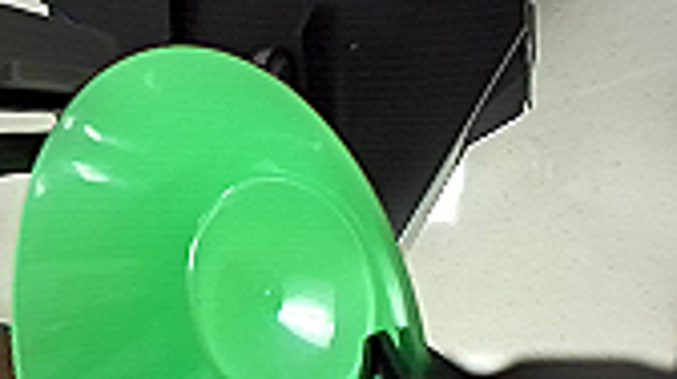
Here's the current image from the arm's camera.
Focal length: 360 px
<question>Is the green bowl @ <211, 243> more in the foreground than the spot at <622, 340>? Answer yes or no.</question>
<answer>yes</answer>
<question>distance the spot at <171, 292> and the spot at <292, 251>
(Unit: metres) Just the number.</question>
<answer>0.073</answer>
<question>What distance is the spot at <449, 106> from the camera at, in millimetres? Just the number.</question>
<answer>374</answer>
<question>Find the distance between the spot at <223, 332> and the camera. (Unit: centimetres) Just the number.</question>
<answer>18.5</answer>
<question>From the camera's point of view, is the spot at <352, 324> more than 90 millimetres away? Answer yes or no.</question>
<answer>yes</answer>
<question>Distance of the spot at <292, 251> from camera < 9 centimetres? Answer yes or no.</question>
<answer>no</answer>
